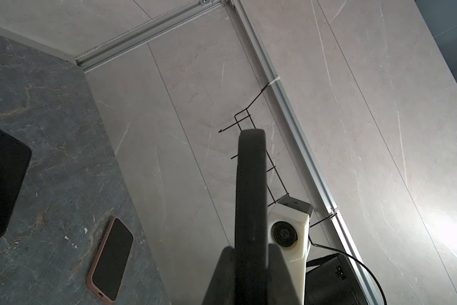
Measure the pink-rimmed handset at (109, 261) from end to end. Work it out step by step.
Real size: about 14.6 cm
Opposite edges: (98, 296), (122, 223)
Size in the image = sqrt((122 - 98)^2 + (296 - 223)^2) = 77 px
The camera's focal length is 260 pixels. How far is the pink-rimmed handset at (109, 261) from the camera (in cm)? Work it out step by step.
Depth = focal length * real size / size in the image = 260 * 14.6 / 77 = 49.3 cm
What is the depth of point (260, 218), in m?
0.076
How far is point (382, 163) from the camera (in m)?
0.712
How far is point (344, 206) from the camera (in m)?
0.709
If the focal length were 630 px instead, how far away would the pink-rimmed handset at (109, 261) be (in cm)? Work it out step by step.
Depth = focal length * real size / size in the image = 630 * 14.6 / 77 = 119.5 cm
